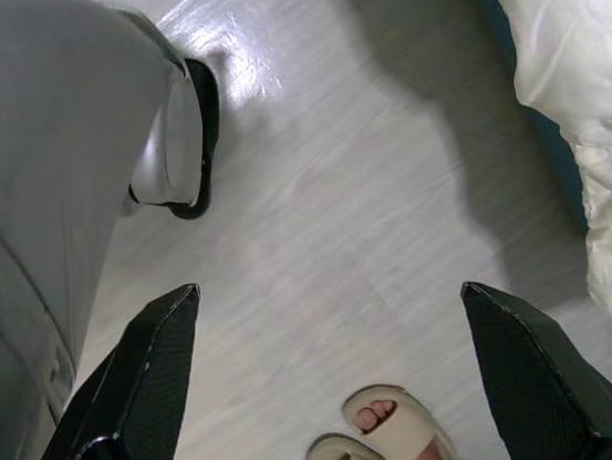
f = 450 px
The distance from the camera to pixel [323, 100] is 549mm.
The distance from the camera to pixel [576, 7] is 231mm.
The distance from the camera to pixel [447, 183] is 600mm.
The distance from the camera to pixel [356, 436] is 666mm.
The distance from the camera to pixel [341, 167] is 573mm.
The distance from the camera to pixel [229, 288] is 594mm.
